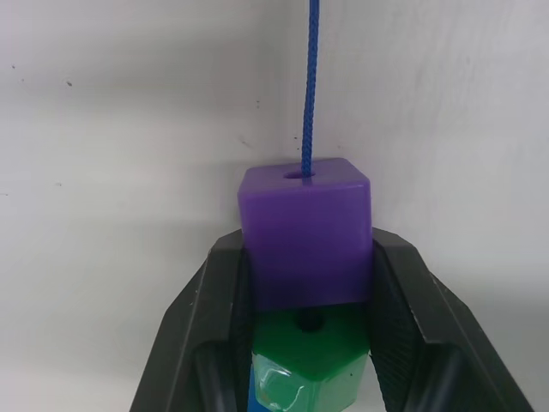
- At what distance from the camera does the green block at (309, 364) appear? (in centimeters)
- 7.9 centimetres
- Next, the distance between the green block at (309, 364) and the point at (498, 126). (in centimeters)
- 7.6 centimetres
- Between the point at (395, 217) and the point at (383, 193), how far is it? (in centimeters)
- 0.8 centimetres
